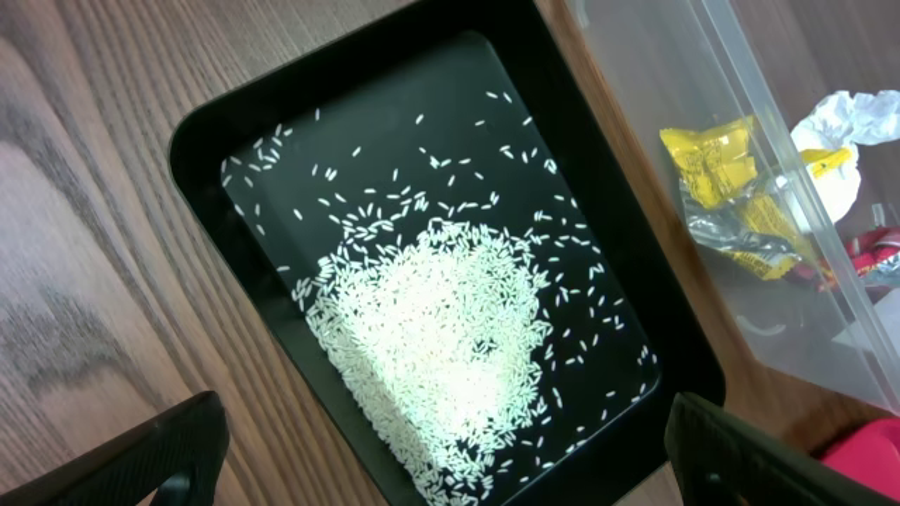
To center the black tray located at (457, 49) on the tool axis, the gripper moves 0.2 in right and 2.5 in up.
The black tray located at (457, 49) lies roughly 8.5 in from the fingertips.
